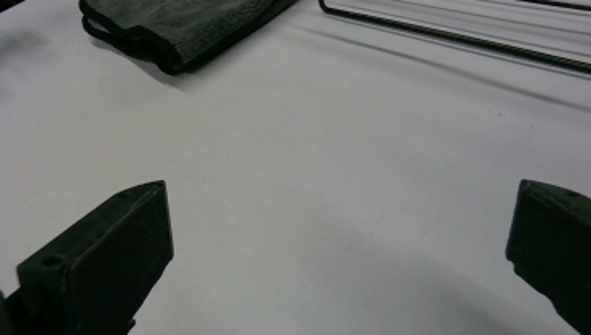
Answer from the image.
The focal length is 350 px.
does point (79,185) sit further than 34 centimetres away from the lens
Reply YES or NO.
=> NO
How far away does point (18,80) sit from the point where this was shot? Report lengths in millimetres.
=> It's about 341 millimetres away.
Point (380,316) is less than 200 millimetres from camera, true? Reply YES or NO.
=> YES
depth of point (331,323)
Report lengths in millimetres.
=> I'd estimate 127 millimetres.
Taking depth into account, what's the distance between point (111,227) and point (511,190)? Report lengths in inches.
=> They're about 5.7 inches apart.
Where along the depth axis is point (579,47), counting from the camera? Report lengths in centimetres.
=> I'd estimate 18.0 centimetres.
